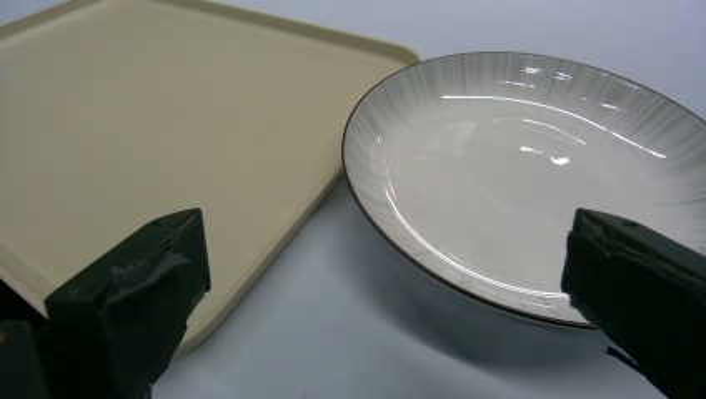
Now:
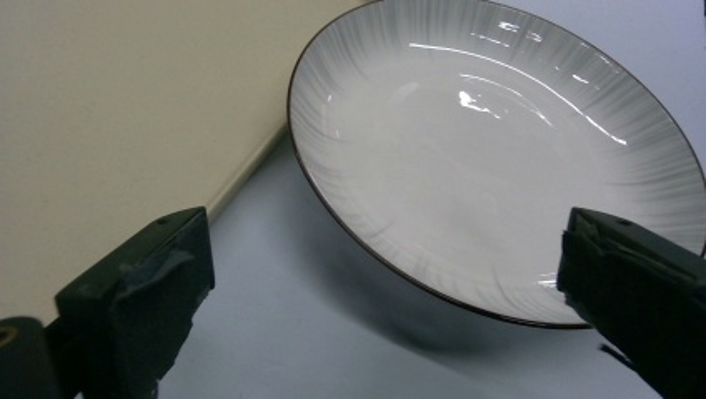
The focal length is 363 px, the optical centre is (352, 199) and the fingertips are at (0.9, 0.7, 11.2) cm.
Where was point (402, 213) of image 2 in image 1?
[447, 237]
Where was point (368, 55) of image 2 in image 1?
[411, 108]
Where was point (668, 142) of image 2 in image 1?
out of view
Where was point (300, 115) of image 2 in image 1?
[352, 157]
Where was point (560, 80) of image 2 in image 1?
[598, 112]
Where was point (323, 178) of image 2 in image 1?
[375, 208]
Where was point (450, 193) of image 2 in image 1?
[492, 218]
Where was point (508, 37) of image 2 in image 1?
[541, 81]
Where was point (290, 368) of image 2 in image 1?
[348, 373]
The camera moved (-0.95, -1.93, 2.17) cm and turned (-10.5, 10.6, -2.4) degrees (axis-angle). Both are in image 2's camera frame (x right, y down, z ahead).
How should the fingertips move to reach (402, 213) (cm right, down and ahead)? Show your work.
Same point in image 1: (447, 237)
Lens distortion: small
With the camera's turn undone = (447, 237) rotated by (10.5, -10.6, 2.4) degrees = (377, 172)
Disparity in y = 172 − 213 = -41 px
Pixels from centre = 172 − 199 = -27 px
Depth = (focal length × move down − pixels from centre × move ahead) / disparity = (363 × (-1.93) − (-27) × 2.17) / (-41) = (-700.59 − (-58.59)) / (-41) = -642 / (-41) = 15.7 cm
Right of the camera = (x − centre x) × depth / focal length = (402 − 352) × 15.7 / 363 = 2.2 cm
Down from the camera = (y − centre y) × depth / focal length = (213 − 199) × 15.7 / 363 = 0.6 cm
Offset = (right, down, depth) − fingertips = (2.2, 0.6, 15.7) − (0.9, 0.7, 11.2) = (1.3, -0.1, 4.5) cm
Between the fingers? no
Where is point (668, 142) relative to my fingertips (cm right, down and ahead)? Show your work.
Same point in image 1: out of view, so can't triangulate
Estimated depth ≈ 17.5 cm
Right of the camera ≈ 15.4 cm
Down from the camera ≈ -2.8 cm
Offset = (right, down, depth) − fingertips = (15.4, -2.8, 17.5) − (0.9, 0.7, 11.2) = (14.5, -3.5, 6.3) cm
Between the fingers? no
